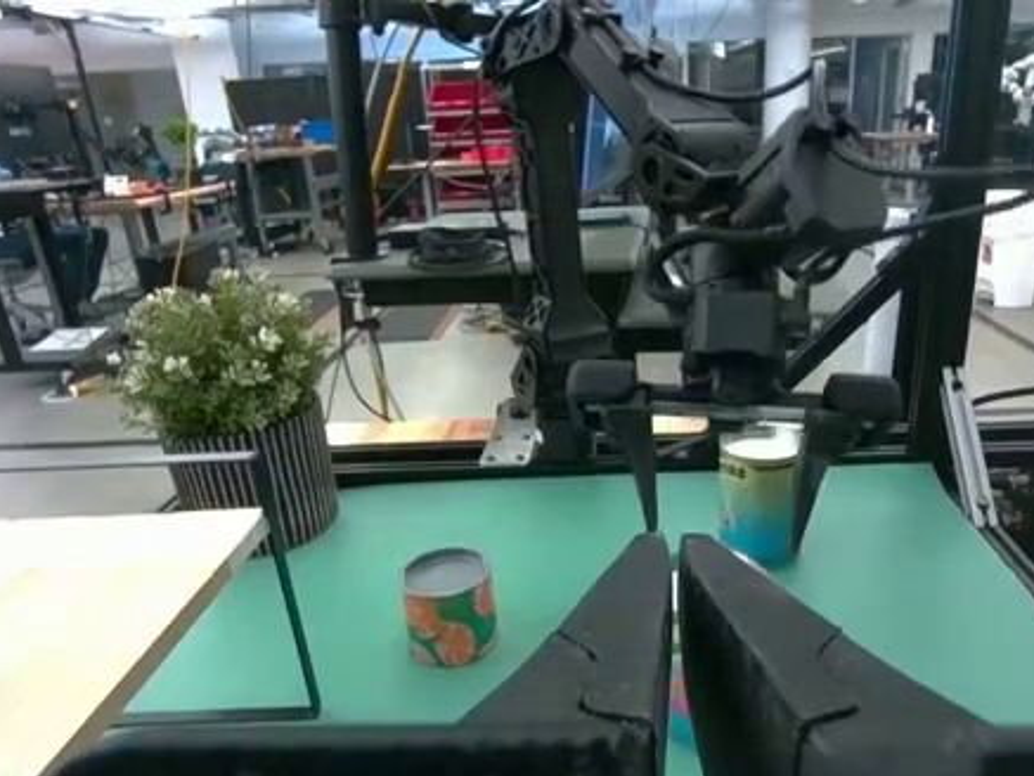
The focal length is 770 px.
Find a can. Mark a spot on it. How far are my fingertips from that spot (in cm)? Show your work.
Where the fingertips would meet: pixel (674, 567), depth ≈ 11.0 cm
Can: pixel (446, 578), depth ≈ 52.1 cm
Forward = object depth - fingertip depth = 52.1 - 11.0 = 41.1 cm
Right of the fingertips ≈ -11.7 cm
Down from the fingertips ≈ 8.0 cm
Straight-line distance = √(forward² + right² + down²) = √(41.1² + (-11.7)² + 8.0²) = 43.5 cm
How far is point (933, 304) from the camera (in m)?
0.71
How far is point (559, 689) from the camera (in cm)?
6.3
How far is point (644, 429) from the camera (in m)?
0.44
